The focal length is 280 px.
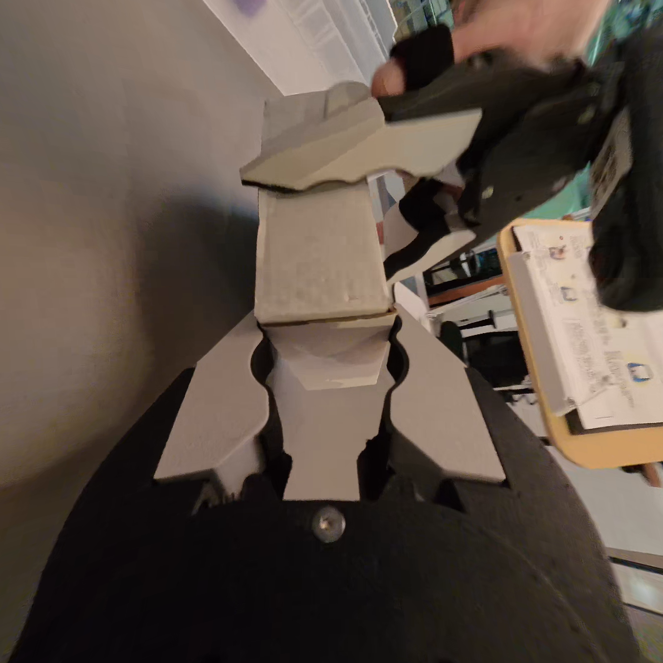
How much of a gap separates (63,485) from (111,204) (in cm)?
12.5

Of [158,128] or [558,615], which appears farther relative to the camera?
[158,128]

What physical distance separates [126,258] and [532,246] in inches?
18.70

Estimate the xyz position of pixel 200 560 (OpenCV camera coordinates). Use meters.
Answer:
(-0.021, 0.037, 0.045)

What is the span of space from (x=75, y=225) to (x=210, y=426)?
0.121m

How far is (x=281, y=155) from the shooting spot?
115 mm

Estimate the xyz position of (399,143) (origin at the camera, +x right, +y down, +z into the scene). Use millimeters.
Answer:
(28, -77, 115)

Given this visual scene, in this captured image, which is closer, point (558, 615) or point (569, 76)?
point (558, 615)

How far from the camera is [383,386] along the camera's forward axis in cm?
34.4

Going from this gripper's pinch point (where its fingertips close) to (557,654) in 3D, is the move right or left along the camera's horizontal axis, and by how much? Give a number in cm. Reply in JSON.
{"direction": "right", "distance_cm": 2.9}

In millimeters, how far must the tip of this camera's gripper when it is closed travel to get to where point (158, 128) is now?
150

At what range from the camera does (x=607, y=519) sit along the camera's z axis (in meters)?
3.237

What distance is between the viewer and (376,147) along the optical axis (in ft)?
0.374

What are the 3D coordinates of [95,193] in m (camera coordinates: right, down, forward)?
(-0.112, -0.065, 0.132)

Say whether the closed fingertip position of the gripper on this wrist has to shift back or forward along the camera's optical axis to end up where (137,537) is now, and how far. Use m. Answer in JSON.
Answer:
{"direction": "back", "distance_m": 0.102}

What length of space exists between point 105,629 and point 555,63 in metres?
0.198

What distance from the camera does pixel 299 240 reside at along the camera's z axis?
11.6cm

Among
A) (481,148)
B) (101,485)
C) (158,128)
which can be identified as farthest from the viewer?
(158,128)

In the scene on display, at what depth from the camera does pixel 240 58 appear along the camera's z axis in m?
0.248

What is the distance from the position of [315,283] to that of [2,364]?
11.3 cm

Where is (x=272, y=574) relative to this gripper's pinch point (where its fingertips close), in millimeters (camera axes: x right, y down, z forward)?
(-10, 53, -109)

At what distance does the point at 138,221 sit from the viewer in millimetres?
146

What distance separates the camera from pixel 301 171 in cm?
11.8

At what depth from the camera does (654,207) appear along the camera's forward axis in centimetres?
9.8

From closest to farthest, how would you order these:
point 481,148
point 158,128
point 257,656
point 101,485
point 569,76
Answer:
point 257,656, point 101,485, point 569,76, point 481,148, point 158,128

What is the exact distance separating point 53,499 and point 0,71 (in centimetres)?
17.0

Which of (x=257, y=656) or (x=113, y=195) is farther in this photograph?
(x=113, y=195)
